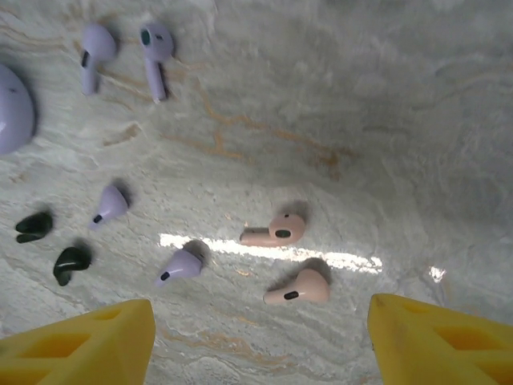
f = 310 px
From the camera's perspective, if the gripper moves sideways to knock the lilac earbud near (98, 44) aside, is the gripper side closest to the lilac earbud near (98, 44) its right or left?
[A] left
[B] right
[A]
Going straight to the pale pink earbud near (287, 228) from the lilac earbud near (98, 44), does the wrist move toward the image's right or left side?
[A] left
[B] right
[B]
